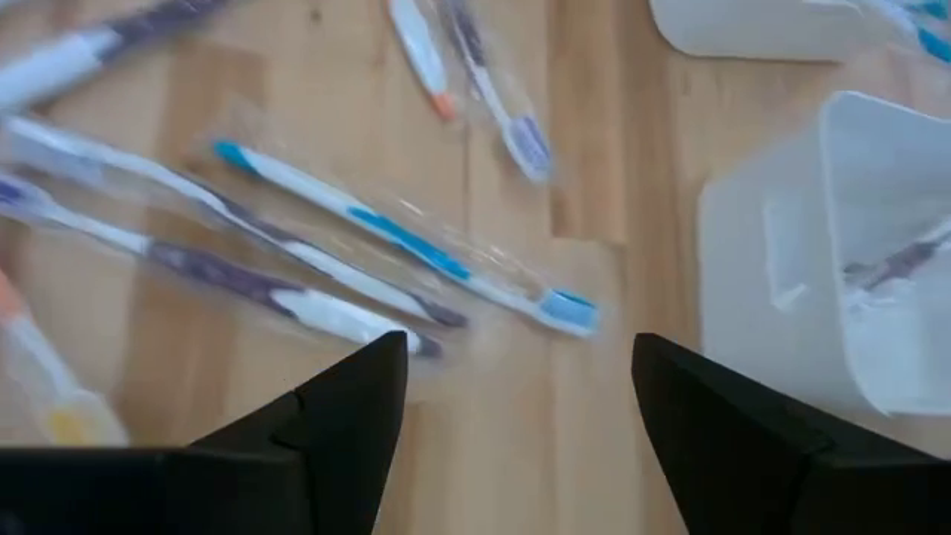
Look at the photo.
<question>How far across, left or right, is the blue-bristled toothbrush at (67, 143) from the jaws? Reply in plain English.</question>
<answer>From here, 16.3 cm to the left.</answer>
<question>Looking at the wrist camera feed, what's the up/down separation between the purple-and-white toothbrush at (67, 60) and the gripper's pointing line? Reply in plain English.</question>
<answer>Looks like 6.6 cm up.</answer>
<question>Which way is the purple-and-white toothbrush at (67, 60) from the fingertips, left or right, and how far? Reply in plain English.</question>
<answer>Should be 16.6 cm to the left.</answer>
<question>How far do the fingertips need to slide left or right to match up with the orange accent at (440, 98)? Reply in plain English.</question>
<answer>I'd say 2.8 cm to the left.</answer>
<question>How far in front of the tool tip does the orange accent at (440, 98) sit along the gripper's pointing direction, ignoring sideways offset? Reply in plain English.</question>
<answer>Close to 15.4 cm.</answer>
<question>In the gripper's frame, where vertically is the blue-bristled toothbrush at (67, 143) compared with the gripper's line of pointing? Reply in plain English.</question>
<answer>Looks like 3.7 cm up.</answer>
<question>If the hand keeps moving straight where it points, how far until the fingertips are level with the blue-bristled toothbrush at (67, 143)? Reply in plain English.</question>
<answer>8.8 cm forward.</answer>
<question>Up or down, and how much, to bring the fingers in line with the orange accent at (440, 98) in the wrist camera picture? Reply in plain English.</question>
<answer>Offset is 5.1 cm up.</answer>
